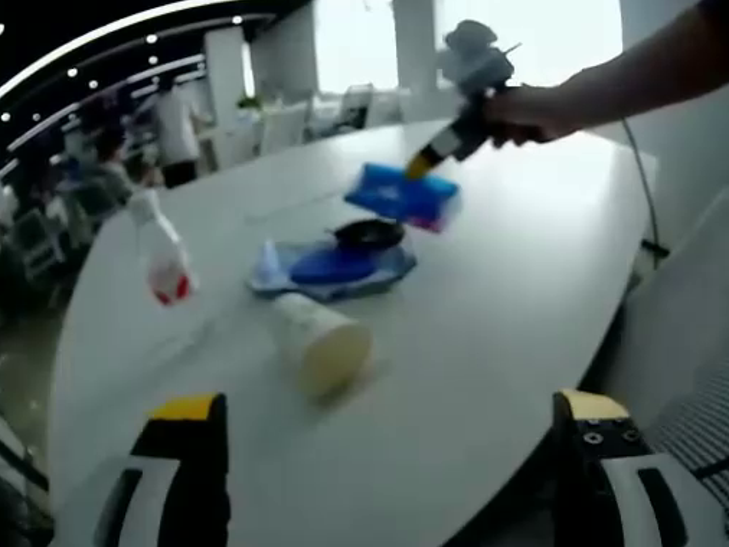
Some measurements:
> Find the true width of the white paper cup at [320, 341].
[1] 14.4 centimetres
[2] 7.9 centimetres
[2] 7.9 centimetres
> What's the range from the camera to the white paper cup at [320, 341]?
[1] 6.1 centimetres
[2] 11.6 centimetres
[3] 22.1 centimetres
[3] 22.1 centimetres
